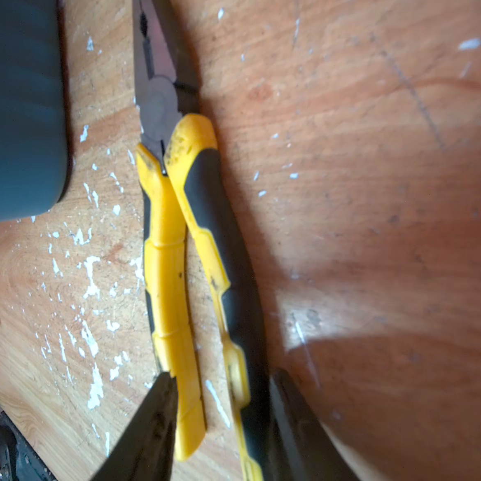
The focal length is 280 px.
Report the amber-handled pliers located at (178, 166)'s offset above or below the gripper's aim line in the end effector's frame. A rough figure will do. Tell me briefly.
6 centimeters up.
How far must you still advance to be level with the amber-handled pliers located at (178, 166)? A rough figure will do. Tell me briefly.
About 3 centimeters along the axis.
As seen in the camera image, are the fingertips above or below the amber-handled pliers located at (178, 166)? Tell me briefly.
In the camera image, the fingertips are below the amber-handled pliers located at (178, 166).
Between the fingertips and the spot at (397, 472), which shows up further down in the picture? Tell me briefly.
The spot at (397, 472) is further down in the picture.
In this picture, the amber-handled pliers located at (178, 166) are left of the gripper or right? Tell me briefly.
Looks like left.
